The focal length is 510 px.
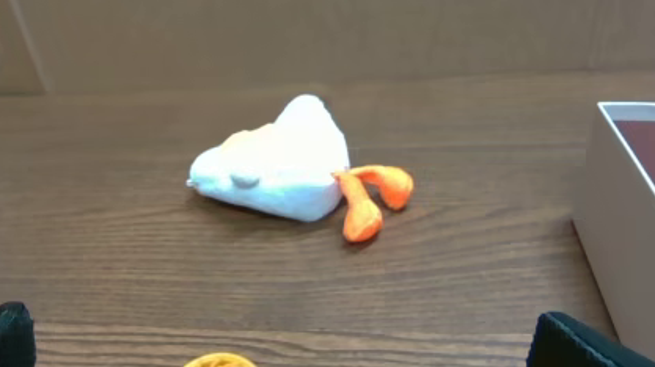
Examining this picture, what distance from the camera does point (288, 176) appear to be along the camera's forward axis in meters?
0.36

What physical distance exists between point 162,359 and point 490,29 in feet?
1.56

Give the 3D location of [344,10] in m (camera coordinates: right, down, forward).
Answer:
(0.018, -0.195, 0.564)

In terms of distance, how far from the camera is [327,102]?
56.7 centimetres

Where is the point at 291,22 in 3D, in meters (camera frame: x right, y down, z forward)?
(-0.042, -0.185, 0.574)

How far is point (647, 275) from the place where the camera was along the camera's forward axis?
0.832 ft

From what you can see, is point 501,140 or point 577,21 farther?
point 577,21

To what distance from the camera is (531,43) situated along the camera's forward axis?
0.58m

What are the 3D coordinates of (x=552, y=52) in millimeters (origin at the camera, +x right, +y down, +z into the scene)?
(251, -148, 584)

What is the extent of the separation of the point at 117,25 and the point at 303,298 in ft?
1.43

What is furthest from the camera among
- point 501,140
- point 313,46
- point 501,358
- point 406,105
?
point 313,46

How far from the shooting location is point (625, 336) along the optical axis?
277mm

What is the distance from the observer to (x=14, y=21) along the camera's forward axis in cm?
58.6

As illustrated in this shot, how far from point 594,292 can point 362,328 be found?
0.464 feet

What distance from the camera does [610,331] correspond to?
29.8 cm

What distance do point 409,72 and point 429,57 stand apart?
29 mm

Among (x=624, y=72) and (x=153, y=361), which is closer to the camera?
(x=153, y=361)

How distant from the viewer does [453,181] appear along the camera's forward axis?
427 millimetres

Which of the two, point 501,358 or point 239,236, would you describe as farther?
point 239,236

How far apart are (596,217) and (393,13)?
1.083 ft

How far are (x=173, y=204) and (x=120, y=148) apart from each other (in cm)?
13.4

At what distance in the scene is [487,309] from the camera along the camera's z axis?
316mm

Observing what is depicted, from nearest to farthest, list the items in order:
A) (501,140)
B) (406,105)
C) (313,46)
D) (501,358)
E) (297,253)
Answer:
(501,358), (297,253), (501,140), (406,105), (313,46)
